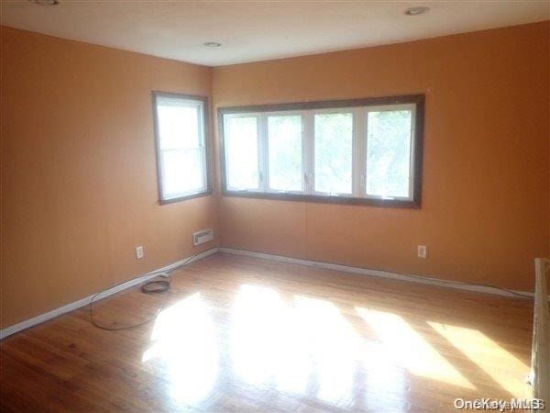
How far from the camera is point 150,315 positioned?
3.47 m

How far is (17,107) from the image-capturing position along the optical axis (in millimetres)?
3064

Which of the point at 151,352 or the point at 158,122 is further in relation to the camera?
the point at 158,122

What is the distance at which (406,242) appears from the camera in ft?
13.4

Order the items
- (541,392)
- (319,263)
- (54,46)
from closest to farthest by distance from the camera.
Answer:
(541,392) → (54,46) → (319,263)

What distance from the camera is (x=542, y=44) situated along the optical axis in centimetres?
324

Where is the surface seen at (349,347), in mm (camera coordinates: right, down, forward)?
(537, 1012, 2883)

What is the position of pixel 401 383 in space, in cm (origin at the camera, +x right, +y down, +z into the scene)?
(77, 108, 246)

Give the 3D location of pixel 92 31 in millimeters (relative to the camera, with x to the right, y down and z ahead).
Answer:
(-1442, -1377, 3162)

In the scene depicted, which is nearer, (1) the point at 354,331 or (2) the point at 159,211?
(1) the point at 354,331

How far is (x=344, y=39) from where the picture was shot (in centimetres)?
364

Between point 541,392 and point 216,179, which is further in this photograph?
point 216,179

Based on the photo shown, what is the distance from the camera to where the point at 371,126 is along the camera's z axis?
4059 millimetres

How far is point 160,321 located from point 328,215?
2.10 m

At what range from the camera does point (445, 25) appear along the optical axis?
324 centimetres

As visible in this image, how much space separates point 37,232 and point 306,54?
3.08 metres

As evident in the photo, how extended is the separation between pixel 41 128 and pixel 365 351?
9.97 ft

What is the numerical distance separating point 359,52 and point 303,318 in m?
2.63

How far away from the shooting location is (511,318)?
128 inches

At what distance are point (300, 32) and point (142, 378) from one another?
113 inches

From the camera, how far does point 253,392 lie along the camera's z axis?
2406 millimetres

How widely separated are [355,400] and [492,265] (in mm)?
2157

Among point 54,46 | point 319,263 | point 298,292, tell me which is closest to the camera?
point 54,46
